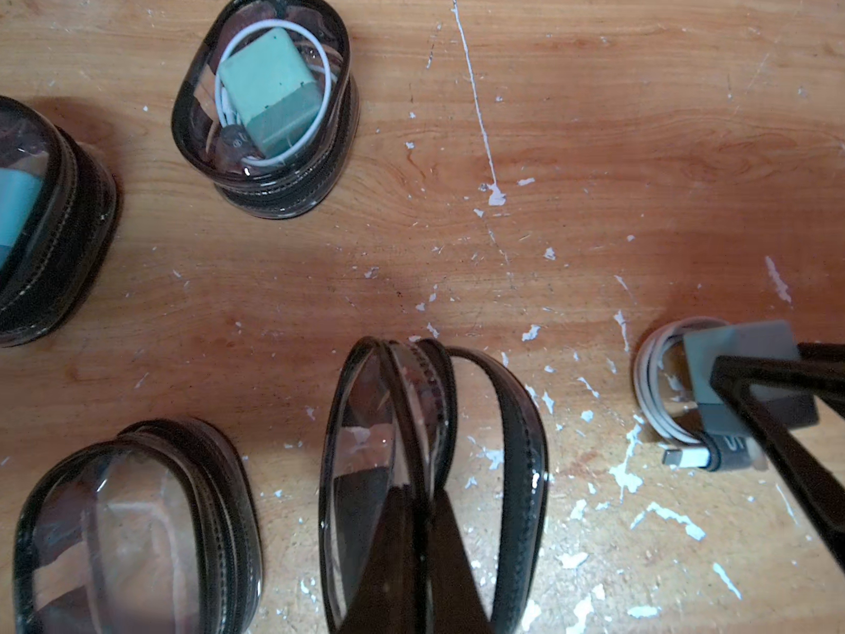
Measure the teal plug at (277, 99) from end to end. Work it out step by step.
True size: about 5.0 cm
Opposite edges: (246, 46), (299, 137)
Size in pixels = sqrt((299 - 246)^2 + (137 - 46)^2) = 105 px
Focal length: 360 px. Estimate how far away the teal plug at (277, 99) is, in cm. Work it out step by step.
Depth = focal length * true size / size in pixels = 360 * 5.0 / 105 = 17.1 cm
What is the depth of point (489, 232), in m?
0.203
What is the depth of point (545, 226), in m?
0.206
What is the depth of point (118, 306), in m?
0.182
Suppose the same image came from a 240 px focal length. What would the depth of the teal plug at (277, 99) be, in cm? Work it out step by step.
Depth = focal length * true size / size in pixels = 240 * 5.0 / 105 = 11.4 cm
